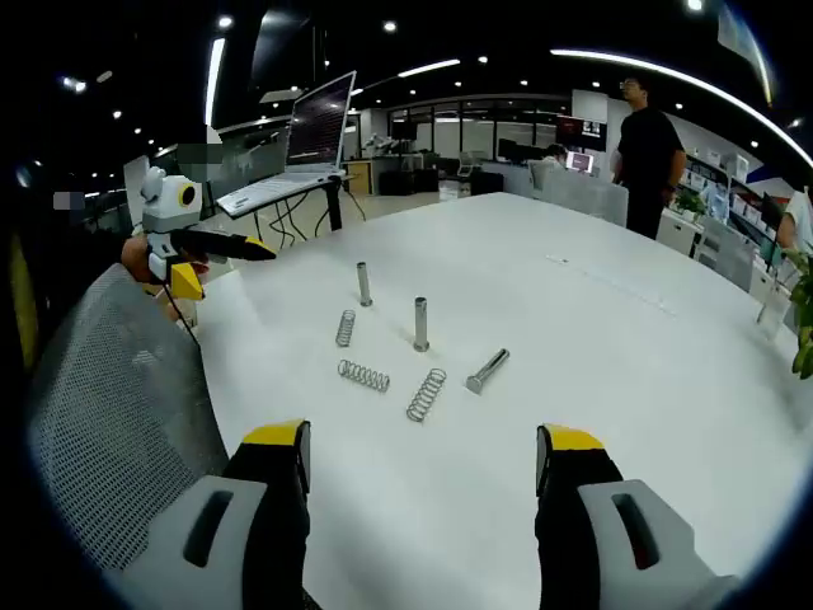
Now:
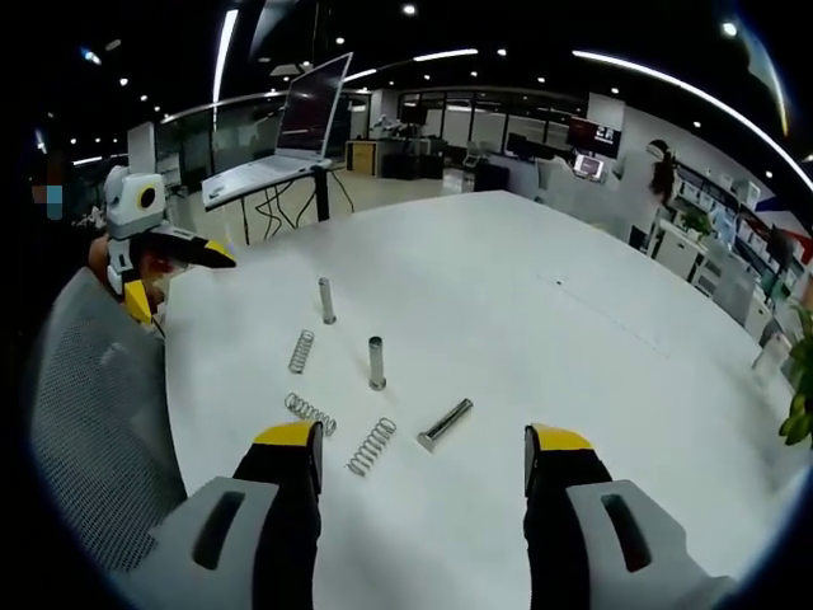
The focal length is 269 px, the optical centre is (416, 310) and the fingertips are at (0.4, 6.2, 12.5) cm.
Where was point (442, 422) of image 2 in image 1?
[487, 367]
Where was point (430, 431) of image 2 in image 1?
[477, 375]
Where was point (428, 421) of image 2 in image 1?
[474, 368]
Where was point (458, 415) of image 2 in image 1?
[499, 362]
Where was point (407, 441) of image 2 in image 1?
[457, 386]
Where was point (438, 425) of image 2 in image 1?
[484, 369]
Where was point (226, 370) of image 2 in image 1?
[273, 351]
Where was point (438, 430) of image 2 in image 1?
[485, 373]
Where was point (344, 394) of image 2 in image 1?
[393, 357]
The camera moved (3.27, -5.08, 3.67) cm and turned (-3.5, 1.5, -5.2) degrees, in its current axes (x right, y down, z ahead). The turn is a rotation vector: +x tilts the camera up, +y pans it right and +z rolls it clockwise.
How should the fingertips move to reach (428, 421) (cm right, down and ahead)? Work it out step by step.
In image 1: (474, 368)
Lens distortion: small
Corrected for the turn = (474, 368) rotated by (3.5, -1.5, 5.2) degrees = (461, 355)
Disparity in y = 355 - 421 = -66 px
Pixels from centre = 355 - 310 = 45 px
Depth = (focal length · move down - pixels from centre · move ahead) / disparity = (269 · (-5.08) - 45 · 3.67) / (-66) = (-1366.52 - 165.15) / (-66) = -1531.67 / (-66) = 23.2 cm
Right of the camera ≈ 1.1 cm
Down from the camera ≈ 10.2 cm
From the fingertips = (right, down, depth) - fingertips = (1.1, 10.2, 23.2) - (0.4, 6.2, 12.5) = (0.7, 4.0, 10.7) cm
Between the fingers? no
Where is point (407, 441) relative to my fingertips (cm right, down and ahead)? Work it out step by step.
In image 1: (457, 386)
Lens distortion: too large to triangulate
Depth ≈ 20.6 cm
Right of the camera ≈ -0.8 cm
Down from the camera ≈ 11.0 cm
From the fingertips = (right, down, depth) - fingertips = (-0.8, 11.0, 20.6) - (0.4, 6.2, 12.5) = (-1.2, 4.8, 8.1) cm
Between the fingers? no
